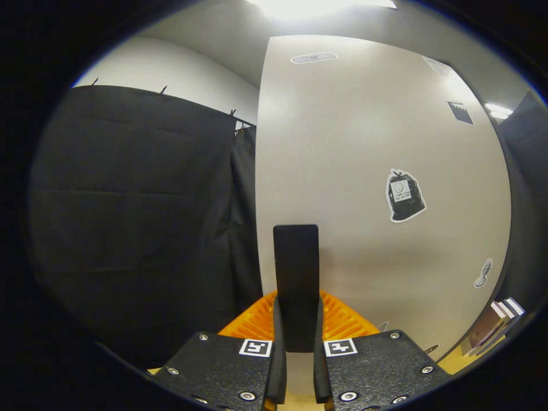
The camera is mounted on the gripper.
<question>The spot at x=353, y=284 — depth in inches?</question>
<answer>5.5 inches from the camera.</answer>
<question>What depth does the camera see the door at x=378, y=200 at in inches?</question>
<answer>About 5.4 inches from the camera.</answer>
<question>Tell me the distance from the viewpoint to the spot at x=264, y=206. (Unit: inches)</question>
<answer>Estimated at 6.9 inches.</answer>
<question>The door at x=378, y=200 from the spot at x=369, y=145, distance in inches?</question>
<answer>I get 2.2 inches.</answer>
